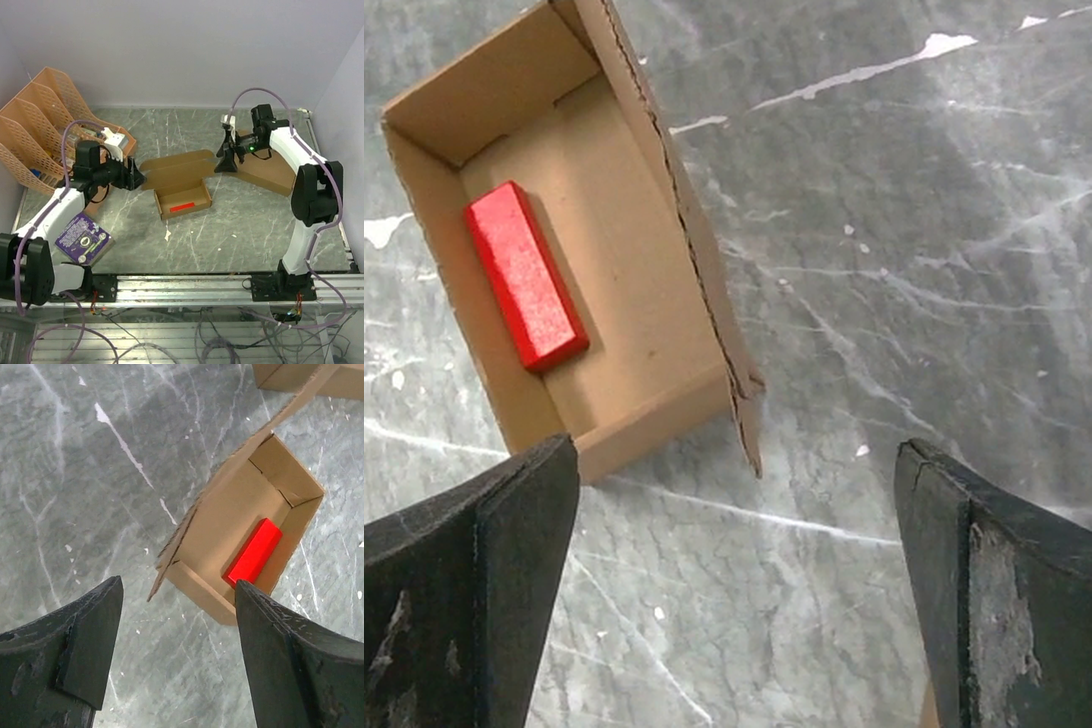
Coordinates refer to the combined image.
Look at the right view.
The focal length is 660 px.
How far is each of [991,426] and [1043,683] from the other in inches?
7.62

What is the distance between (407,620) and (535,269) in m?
0.237

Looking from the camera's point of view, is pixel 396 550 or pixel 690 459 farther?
pixel 690 459

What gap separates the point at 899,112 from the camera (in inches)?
11.15

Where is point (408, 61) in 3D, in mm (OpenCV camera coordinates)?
(-171, -163, 362)

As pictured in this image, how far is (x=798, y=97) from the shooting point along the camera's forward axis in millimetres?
297

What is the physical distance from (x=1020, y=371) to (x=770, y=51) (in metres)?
0.183

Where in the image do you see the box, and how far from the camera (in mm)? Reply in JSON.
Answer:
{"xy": [614, 224], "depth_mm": 309}

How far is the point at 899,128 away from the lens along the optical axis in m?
0.282

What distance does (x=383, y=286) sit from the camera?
1.120 feet

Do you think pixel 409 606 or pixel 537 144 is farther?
pixel 537 144

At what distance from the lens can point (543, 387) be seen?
11.89 inches

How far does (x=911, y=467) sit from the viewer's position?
131 mm

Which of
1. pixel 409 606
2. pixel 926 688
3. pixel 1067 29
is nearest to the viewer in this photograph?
pixel 409 606

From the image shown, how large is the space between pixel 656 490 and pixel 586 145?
0.546ft

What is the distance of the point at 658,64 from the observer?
0.320 m

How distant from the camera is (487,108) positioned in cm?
31.3

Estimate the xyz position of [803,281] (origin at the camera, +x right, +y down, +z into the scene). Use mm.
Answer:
(33, -35, 282)
